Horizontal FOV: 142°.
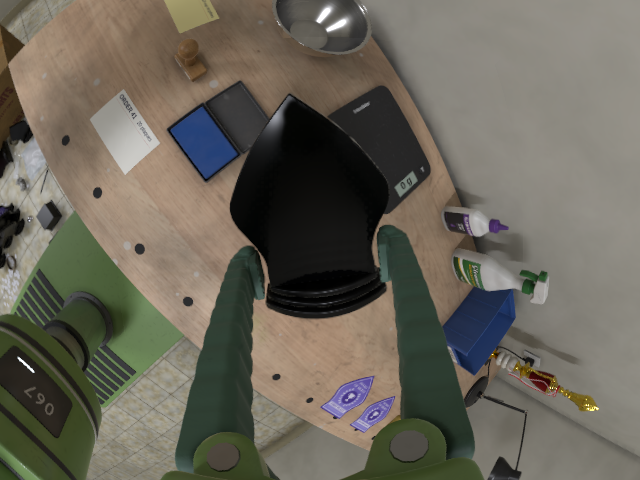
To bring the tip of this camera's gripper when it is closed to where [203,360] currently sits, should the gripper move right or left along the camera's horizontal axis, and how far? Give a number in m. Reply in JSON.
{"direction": "left", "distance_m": 0.047}

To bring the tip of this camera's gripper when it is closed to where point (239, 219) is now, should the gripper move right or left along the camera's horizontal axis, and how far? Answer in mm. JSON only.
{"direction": "left", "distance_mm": 63}

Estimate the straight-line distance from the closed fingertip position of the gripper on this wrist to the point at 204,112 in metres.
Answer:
0.295

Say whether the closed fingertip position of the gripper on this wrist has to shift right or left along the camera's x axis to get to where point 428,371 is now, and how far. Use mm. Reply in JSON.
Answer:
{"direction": "right", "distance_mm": 35}

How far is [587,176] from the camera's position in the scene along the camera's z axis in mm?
261

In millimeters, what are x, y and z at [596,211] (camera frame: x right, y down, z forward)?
(501, -52, 273)

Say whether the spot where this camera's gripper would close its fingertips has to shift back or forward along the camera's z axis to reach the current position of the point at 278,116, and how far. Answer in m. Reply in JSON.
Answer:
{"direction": "back", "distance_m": 0.080}

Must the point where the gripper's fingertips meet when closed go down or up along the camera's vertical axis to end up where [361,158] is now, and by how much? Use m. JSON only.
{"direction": "up", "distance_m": 0.073}

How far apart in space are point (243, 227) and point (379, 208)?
0.357ft

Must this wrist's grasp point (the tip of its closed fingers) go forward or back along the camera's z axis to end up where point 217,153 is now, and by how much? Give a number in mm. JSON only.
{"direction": "forward", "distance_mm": 125}

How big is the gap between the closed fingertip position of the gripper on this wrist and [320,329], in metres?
0.310

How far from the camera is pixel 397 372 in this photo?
2.029 feet

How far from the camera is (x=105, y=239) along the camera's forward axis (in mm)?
318

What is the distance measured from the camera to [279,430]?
59.97 inches

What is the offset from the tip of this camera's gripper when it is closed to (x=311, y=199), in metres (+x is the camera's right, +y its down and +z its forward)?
(-0.006, -0.046, -0.043)

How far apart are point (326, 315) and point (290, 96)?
0.603 feet

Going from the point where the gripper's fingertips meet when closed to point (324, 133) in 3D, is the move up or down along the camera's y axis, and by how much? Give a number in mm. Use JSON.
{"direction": "up", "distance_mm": 86}

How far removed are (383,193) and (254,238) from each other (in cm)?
10.9

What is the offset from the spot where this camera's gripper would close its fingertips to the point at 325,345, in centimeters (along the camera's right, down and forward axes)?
(1.2, 20.4, 27.6)

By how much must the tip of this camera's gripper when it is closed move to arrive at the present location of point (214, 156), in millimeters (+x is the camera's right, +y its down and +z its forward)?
(-160, -143, 124)
